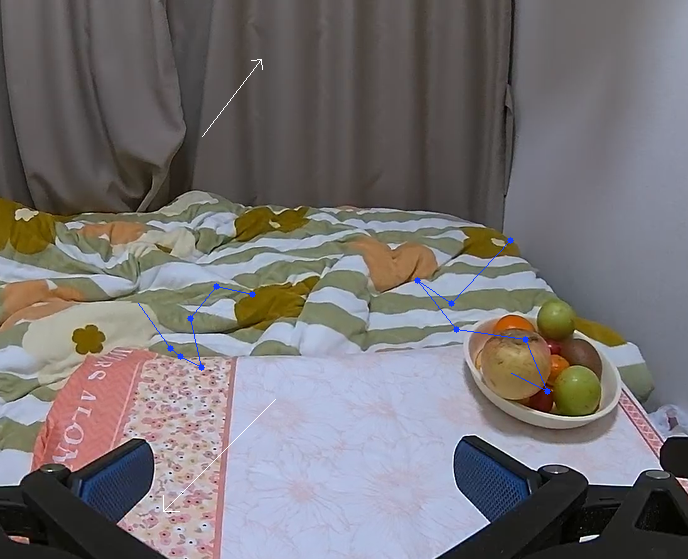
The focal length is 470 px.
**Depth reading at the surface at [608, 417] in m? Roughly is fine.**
About 0.46 m.

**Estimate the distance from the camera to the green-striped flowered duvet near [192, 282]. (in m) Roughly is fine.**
About 1.01 m.

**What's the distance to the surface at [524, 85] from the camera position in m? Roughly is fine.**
About 1.37 m.

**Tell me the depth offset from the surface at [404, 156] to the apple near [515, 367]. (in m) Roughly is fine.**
About -1.20 m.

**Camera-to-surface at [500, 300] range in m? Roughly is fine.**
About 1.03 m.

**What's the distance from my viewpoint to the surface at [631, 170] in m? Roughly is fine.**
About 0.96 m.

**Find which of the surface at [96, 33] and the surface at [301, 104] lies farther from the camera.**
The surface at [301, 104].

